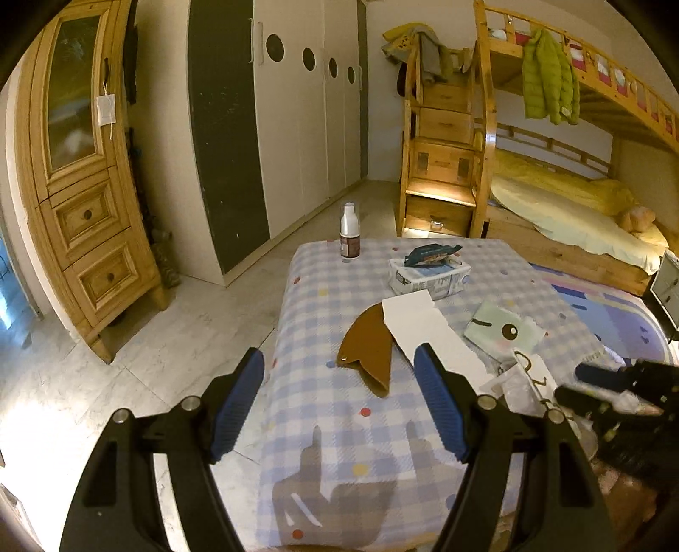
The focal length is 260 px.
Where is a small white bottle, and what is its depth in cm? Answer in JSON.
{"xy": [350, 232], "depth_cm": 41.7}
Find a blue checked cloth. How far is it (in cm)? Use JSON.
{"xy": [359, 470], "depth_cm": 17.1}
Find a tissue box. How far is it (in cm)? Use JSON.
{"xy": [444, 280], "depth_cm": 32.7}
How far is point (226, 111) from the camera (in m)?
0.814
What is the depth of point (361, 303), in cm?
34.6
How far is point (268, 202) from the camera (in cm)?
127.7
